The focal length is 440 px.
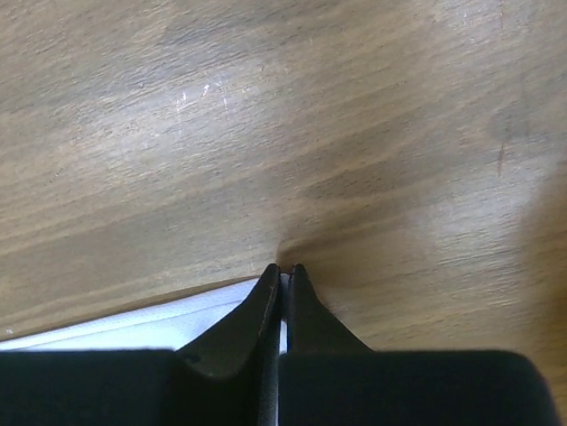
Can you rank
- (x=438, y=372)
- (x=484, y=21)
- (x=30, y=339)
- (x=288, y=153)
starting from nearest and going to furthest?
1. (x=438, y=372)
2. (x=484, y=21)
3. (x=288, y=153)
4. (x=30, y=339)

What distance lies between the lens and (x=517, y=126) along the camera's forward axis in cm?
12.2

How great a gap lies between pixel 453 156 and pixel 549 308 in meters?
0.062

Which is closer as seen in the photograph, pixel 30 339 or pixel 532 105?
pixel 532 105

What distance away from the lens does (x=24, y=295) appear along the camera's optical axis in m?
0.178

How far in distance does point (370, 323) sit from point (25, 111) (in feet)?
0.450

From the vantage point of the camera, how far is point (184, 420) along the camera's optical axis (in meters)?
0.041

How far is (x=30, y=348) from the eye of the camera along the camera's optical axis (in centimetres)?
18.7

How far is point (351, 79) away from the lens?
126mm

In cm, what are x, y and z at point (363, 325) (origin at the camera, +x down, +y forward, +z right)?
(4.0, 15.4, 2.8)

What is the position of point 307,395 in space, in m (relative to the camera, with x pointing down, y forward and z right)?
(0.013, 0.032, 0.002)

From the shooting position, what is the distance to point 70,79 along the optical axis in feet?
0.467

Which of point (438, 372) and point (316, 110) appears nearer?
point (438, 372)

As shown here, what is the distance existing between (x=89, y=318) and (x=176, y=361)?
0.507ft

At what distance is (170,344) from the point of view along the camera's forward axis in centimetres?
17.3

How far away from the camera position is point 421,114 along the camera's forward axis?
0.414 ft

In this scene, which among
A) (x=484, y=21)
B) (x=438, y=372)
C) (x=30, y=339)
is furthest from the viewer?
(x=30, y=339)

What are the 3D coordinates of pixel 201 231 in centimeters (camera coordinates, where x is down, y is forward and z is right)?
(0.6, 15.3, -2.8)

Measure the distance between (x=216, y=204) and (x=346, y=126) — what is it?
1.98 inches

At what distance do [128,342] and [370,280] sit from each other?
0.326 feet

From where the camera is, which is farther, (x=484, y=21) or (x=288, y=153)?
(x=288, y=153)

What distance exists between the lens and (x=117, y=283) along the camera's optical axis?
6.59 inches
